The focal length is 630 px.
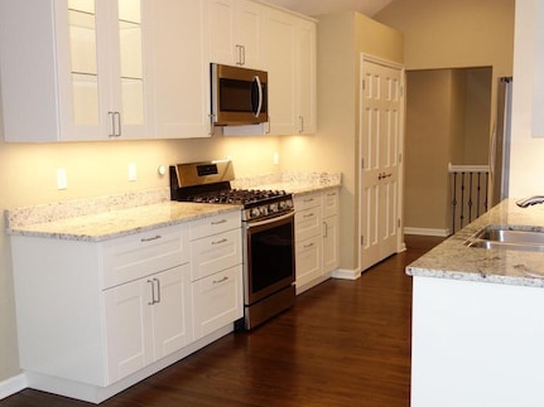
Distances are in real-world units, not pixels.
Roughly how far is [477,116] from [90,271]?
678 cm

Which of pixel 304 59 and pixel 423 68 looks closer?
pixel 304 59

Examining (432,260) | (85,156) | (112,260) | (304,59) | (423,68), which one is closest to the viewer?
(432,260)

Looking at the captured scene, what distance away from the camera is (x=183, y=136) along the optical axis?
422 cm

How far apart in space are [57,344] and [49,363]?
5.1 inches

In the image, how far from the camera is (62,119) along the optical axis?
3.28 metres

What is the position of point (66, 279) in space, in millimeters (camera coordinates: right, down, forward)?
(-1074, 396, 3307)

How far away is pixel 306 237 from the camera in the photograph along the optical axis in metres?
5.43

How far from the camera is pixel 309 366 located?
3.82 m

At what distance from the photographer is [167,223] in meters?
3.65

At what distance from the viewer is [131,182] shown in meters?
4.29

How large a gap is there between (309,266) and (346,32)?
2200 millimetres

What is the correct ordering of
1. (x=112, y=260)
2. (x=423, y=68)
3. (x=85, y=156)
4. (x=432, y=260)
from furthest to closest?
(x=423, y=68)
(x=85, y=156)
(x=112, y=260)
(x=432, y=260)

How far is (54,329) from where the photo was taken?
3403 mm

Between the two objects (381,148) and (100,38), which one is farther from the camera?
(381,148)

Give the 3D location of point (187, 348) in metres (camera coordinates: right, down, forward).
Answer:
(-0.54, 0.93, 4.02)

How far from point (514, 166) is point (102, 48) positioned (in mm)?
3120

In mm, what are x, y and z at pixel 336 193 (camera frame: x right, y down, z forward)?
(614, -96, 5959)

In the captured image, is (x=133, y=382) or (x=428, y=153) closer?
(x=133, y=382)

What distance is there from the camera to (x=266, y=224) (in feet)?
15.4

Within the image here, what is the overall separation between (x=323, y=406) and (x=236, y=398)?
0.47 metres

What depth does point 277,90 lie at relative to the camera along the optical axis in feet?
17.4

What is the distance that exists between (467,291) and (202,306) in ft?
6.98
